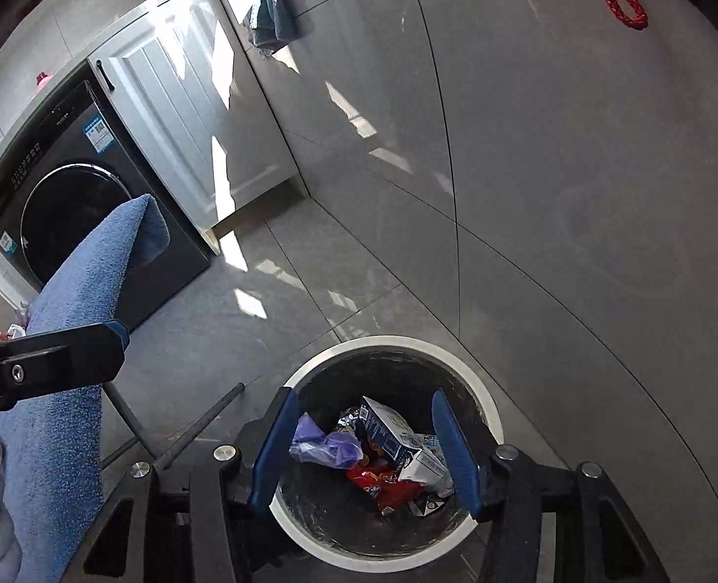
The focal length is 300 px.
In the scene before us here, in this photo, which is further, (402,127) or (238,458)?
(402,127)

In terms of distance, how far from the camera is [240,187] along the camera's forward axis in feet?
3.050

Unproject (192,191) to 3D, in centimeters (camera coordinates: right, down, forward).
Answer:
(-53.8, -33.4, 84.0)

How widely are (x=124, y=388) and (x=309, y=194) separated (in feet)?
3.235

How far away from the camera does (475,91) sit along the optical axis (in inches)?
7.81

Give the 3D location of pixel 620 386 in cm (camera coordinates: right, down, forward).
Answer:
(25.9, 8.7, 20.5)

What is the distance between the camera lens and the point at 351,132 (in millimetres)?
459

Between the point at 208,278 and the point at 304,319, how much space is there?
0.467m

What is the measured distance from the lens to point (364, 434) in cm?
37.9

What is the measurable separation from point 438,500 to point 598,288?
34.6 cm

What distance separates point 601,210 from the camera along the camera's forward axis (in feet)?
0.516

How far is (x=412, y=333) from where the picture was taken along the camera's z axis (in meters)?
0.634

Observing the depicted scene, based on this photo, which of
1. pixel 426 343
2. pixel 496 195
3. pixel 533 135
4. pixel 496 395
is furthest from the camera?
pixel 496 395

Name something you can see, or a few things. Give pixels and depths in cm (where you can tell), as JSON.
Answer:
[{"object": "trash", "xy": [395, 467], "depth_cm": 34.3}, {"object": "bin", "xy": [488, 408], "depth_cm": 25.2}, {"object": "white panelled cabinet", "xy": [183, 112], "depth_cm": 66.9}, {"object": "grey-blue cloth", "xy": [271, 13]}, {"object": "blue towel", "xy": [86, 288]}, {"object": "dark metal rack", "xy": [192, 429]}]

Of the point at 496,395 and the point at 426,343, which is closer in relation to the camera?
the point at 426,343

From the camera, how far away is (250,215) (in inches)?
44.97

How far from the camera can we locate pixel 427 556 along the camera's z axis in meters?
0.181

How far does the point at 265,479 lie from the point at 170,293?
3.689 ft
